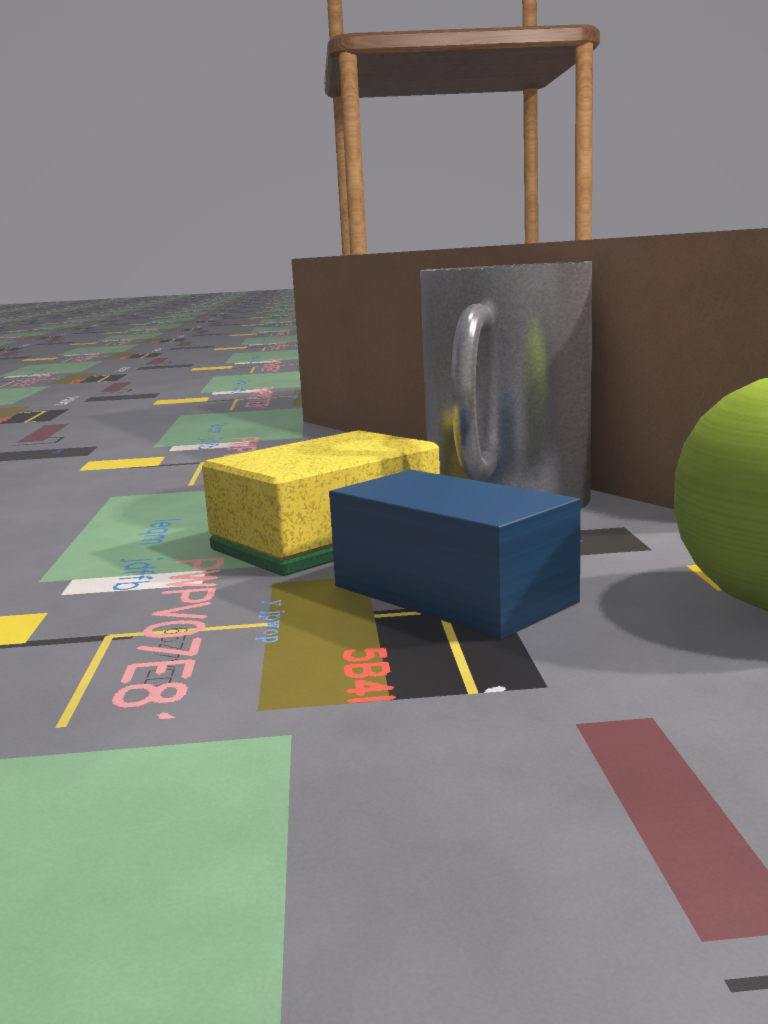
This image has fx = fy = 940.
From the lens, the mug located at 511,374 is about 40 cm away.
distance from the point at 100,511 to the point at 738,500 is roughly 32 cm
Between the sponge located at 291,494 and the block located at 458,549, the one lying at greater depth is the sponge.
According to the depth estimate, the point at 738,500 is 27 cm from the camera.
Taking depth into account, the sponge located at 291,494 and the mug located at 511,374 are 11 cm apart.
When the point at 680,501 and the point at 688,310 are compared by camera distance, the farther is the point at 688,310.
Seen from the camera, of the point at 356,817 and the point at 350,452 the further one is the point at 350,452.
